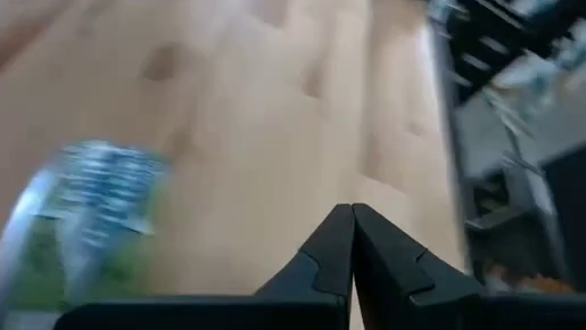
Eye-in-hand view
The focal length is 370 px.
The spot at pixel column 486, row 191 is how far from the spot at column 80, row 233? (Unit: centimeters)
27.1 centimetres
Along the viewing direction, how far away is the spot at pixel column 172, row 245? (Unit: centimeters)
19.1 centimetres
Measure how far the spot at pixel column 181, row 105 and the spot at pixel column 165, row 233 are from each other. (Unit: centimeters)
8.7 centimetres
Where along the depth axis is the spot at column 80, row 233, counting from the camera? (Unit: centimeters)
10.1 centimetres
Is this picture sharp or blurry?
Blurry, especially the background
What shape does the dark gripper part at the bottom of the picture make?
It rises to a pointed, roughly triangular peak in the middle.
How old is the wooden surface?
I can't tell the age of the wooden surface from this photo.
